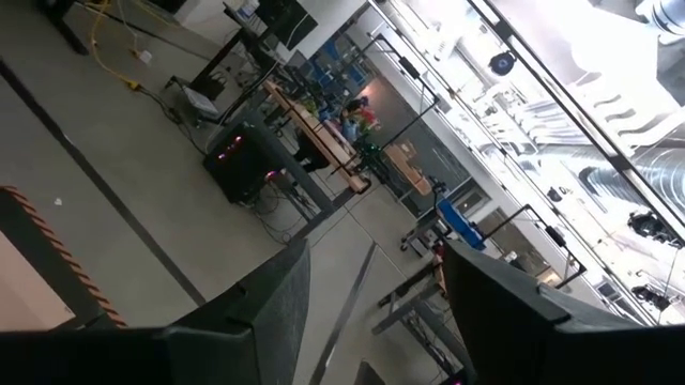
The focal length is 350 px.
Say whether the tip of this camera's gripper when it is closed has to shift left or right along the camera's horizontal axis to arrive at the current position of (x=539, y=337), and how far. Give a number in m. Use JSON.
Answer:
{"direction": "right", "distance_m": 0.023}

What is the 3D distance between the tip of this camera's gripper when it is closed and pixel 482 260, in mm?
32

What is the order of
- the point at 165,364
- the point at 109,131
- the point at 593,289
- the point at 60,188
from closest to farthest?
the point at 165,364
the point at 60,188
the point at 109,131
the point at 593,289

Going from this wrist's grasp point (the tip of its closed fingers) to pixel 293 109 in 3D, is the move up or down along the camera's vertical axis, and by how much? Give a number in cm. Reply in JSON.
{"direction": "up", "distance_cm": 70.4}

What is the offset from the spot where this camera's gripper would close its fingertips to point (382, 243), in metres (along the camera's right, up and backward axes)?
(0.472, -0.714, -4.942)

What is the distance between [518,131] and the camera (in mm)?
3922

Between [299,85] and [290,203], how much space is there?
1108mm

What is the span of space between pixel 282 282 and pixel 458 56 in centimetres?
431.7

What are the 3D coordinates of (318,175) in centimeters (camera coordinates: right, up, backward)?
(-27.7, 15.2, -309.3)

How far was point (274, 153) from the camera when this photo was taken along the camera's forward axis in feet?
9.029

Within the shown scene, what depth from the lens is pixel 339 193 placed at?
3040 mm

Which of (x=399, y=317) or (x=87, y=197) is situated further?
(x=399, y=317)

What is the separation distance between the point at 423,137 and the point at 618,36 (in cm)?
207.2

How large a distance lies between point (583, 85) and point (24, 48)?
13.374 feet

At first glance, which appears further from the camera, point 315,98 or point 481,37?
point 481,37

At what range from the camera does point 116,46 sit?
3005 mm

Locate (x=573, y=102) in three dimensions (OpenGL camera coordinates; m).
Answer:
(1.886, 0.767, -2.895)

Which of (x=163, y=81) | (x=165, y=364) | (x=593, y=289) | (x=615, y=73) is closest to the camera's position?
(x=165, y=364)

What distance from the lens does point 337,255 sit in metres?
3.630

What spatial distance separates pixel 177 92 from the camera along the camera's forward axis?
3.289m

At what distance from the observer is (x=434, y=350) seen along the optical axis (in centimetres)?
304.4

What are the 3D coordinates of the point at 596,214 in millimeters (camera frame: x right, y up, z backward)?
(2575, -224, -3576)

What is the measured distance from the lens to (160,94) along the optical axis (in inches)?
118.59

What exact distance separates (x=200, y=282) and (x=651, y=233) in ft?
12.468

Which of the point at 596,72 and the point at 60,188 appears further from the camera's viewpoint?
the point at 596,72

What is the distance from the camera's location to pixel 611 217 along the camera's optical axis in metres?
3.518

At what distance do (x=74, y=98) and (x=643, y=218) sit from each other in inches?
183.05
